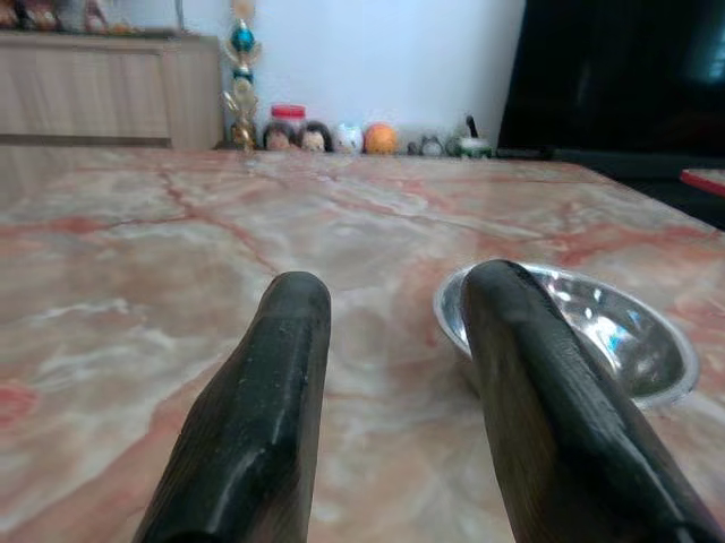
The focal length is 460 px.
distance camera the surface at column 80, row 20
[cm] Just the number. 100
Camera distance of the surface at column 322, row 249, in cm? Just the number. 47
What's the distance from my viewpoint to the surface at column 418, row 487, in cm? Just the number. 22
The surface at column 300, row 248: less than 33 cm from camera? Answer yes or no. No
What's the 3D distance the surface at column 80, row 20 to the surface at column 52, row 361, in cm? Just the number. 103
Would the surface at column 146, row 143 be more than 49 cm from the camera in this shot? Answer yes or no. Yes
